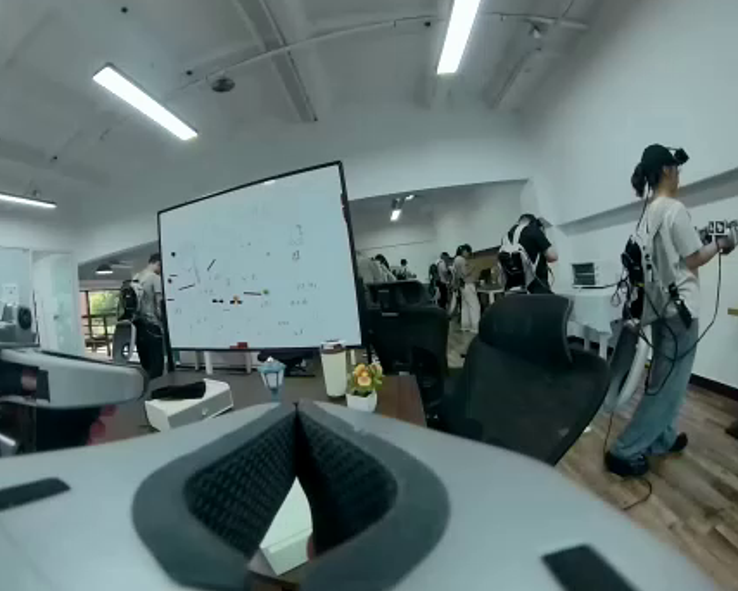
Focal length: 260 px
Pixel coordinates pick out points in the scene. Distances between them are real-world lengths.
Question: Judging from the image, how far is point x=521, y=277 from point x=344, y=64?
Answer: ~2.86 m

Question: Work out which of point x=521, y=277 and point x=458, y=384 is closer to the camera.
Answer: The closer one is point x=458, y=384.

Question: If you measured from the camera, would point x=344, y=64 or point x=377, y=189 be closer?
Answer: Point x=344, y=64 is closer to the camera.

